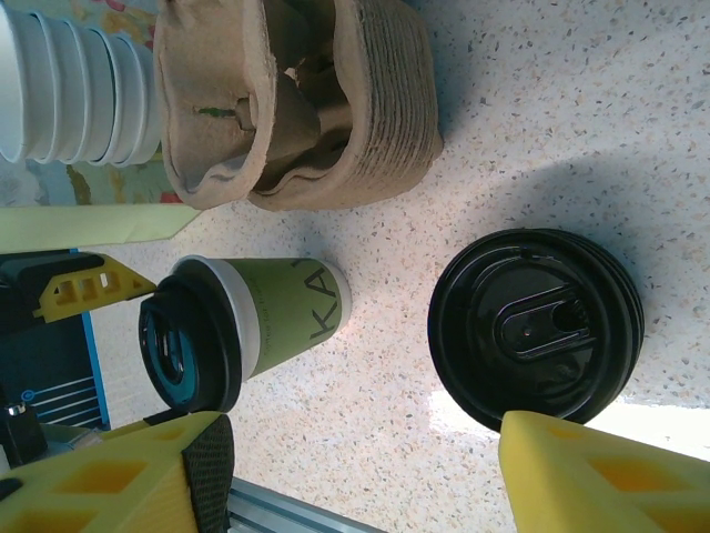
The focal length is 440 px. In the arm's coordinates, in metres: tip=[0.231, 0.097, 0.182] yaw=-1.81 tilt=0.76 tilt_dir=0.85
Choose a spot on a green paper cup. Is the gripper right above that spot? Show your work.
Green paper cup: pixel (283, 318)
Where the gripper would land: (551, 318)
Gap right in the picture ≈ -0.148 m
Gap up in the picture ≈ -0.017 m
Picture right, in the arm's axes = (cos(yaw), sin(yaw)) = (cos(-1.81), sin(-1.81)) = (-0.237, -0.972)
Picture up, in the arm's axes = (-sin(yaw), cos(yaw)) = (0.972, -0.237)
Move = gap right · picture right + gap up · picture up = -0.148 · (-0.237, -0.972) + (-0.017) · (0.972, -0.237) = (0.019, 0.148) m
Goal = tip + move = (0.231, 0.097) + (0.019, 0.148) = (0.250, 0.245) m
Distance to move = √(0.019² + 0.148²) = 0.149 m
Lined up (within 0.02 m)? 0.149 ≥ 0.02, so no
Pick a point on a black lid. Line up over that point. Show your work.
Black lid: pixel (189, 344)
Where the gripper would land: (551, 318)
Gap right in the picture ≈ -0.156 m
Gap up in the picture ≈ -0.022 m
Picture right, in the arm's axes = (cos(yaw), sin(yaw)) = (cos(-1.81), sin(-1.81)) = (-0.237, -0.972)
Picture up, in the arm's axes = (-sin(yaw), cos(yaw)) = (0.972, -0.237)
Move = gap right · picture right + gap up · picture up = -0.156 · (-0.237, -0.972) + (-0.022) · (0.972, -0.237) = (0.016, 0.157) m
Goal = tip + move = (0.231, 0.097) + (0.016, 0.157) = (0.247, 0.254) m
Distance to move = √(0.016² + 0.157²) = 0.158 m
Lined up before the move (within 0.02 m)? 0.158 ≥ 0.02, so no
